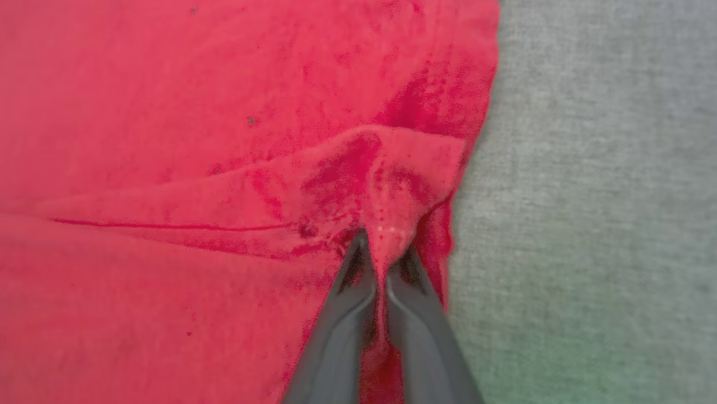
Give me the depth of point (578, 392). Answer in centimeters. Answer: roughly 7.9 centimeters
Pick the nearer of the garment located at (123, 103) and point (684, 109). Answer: point (684, 109)
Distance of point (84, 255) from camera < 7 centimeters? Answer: no
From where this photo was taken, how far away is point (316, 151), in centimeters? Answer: roughly 9.8 centimeters
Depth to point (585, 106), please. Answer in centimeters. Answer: roughly 10.0 centimeters
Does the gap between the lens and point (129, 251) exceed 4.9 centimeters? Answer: yes
